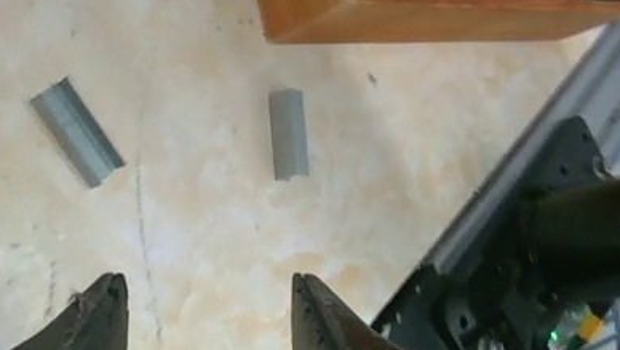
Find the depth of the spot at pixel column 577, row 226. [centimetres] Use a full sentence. The distance from the camera to the spot at pixel column 577, row 226 is 36.1 centimetres.
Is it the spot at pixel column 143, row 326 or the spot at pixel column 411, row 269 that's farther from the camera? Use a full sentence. As for the spot at pixel column 143, row 326 and the spot at pixel column 411, row 269, the farther away is the spot at pixel column 411, row 269.
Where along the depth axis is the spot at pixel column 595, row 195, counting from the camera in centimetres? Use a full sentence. Seen from the camera, the spot at pixel column 595, row 195 lies at a depth of 36.3 centimetres.
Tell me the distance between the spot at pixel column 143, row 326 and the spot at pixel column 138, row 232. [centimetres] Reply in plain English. Straight-line distance, the spot at pixel column 143, row 326 to the spot at pixel column 138, row 232: 3.3 centimetres.
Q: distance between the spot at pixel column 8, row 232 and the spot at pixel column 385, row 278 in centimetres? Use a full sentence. The spot at pixel column 385, row 278 lies at a distance from the spot at pixel column 8, row 232 of about 17.6 centimetres.
